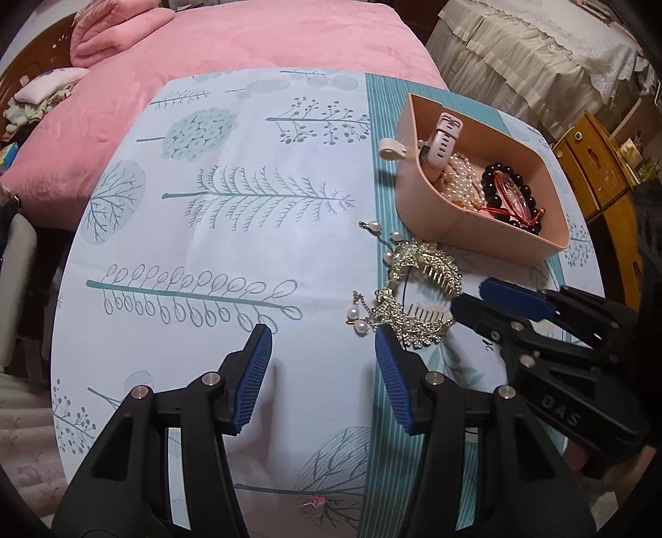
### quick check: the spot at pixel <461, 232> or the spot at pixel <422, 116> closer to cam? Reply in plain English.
The spot at pixel <461, 232> is closer.

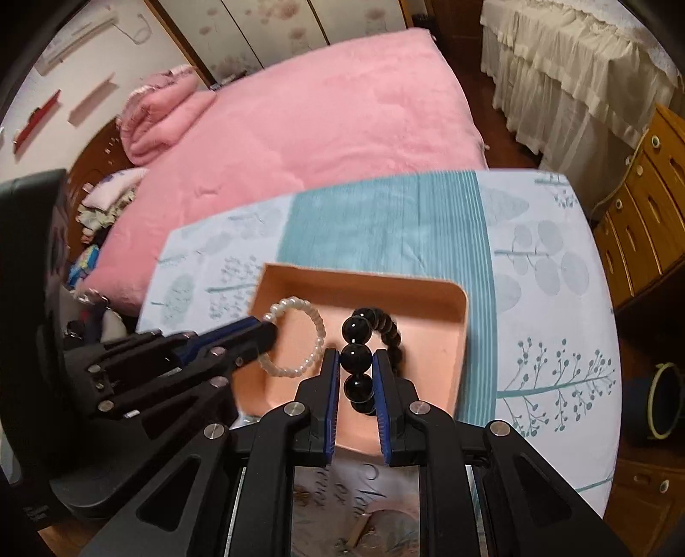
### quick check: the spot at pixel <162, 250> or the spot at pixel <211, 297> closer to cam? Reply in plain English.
The spot at pixel <211, 297> is closer.

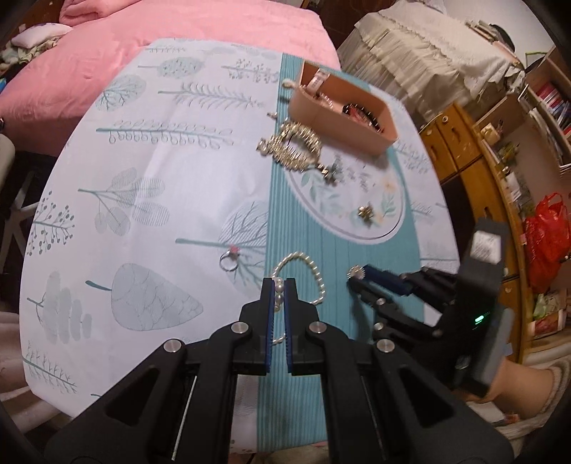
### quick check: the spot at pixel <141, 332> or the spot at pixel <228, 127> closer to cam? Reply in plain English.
The spot at pixel <141, 332> is closer.

